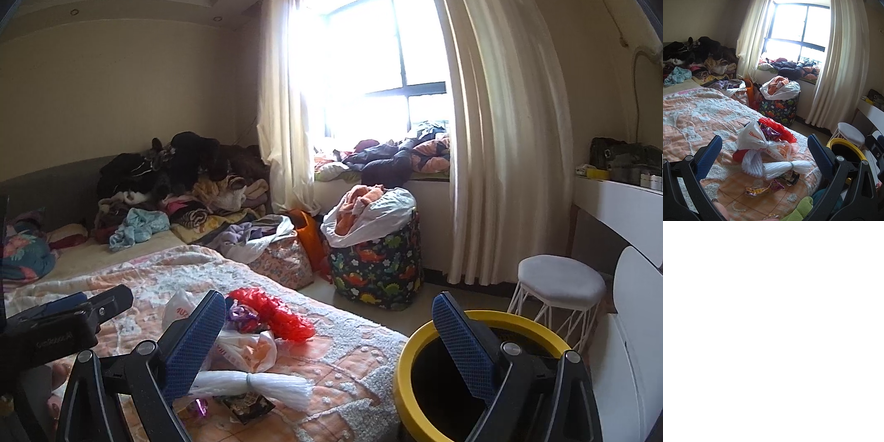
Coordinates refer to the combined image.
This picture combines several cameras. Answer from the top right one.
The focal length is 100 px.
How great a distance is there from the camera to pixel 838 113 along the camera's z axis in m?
1.24

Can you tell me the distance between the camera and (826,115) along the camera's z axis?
1316 mm

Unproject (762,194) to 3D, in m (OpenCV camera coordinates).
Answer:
(-0.018, 0.179, 0.168)

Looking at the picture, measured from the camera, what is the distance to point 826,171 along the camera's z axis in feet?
0.21

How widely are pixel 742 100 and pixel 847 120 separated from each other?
60.10 inches

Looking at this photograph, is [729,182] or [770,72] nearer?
[729,182]

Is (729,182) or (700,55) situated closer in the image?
(729,182)

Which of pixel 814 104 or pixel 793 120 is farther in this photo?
pixel 793 120

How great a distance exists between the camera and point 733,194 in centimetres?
15.7

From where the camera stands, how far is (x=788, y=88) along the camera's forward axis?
3.847 ft

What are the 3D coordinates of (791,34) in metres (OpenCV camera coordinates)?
(0.460, -1.689, 1.889)

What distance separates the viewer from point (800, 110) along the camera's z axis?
61.43 inches

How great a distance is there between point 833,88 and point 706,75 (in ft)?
5.96

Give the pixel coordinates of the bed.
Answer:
[670, 122]

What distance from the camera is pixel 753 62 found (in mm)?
1596

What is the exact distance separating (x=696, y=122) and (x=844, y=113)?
59.48 inches

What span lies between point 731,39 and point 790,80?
1.72m

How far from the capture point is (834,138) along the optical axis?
41.3 centimetres
